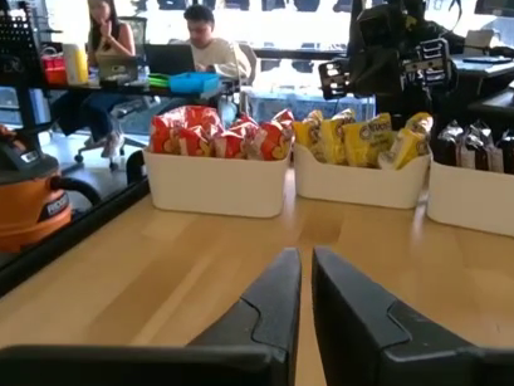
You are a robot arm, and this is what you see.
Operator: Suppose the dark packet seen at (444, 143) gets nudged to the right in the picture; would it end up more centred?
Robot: no
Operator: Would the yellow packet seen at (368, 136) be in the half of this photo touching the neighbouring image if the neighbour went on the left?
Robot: no
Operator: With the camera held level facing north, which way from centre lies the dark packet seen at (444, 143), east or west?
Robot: east
